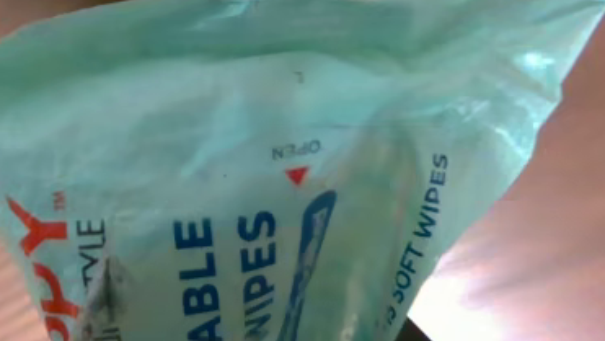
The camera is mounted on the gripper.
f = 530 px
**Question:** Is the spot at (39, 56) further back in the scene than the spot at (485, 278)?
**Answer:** no

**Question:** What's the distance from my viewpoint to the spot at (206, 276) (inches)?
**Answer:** 2.4 in

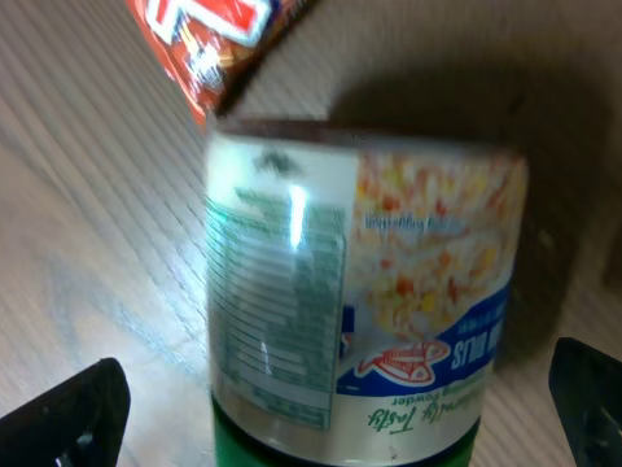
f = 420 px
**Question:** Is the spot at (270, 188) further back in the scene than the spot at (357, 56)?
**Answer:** no

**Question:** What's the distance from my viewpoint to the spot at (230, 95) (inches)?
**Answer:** 5.4 in

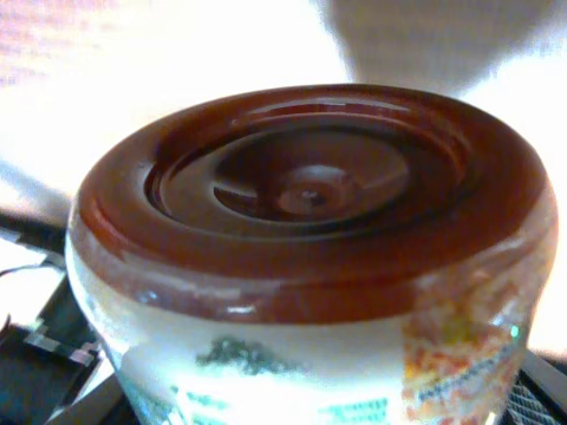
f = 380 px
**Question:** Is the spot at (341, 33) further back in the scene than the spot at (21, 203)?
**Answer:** no

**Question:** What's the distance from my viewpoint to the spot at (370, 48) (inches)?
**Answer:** 3.9 in

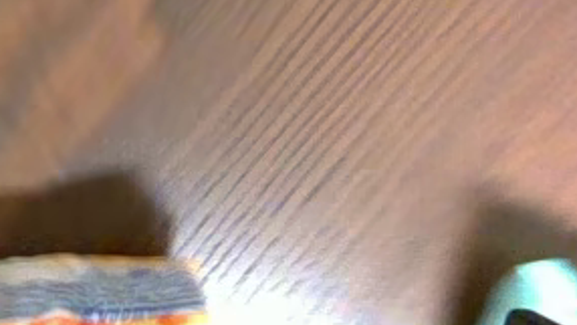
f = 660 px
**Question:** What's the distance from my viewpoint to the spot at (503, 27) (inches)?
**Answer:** 7.6 in

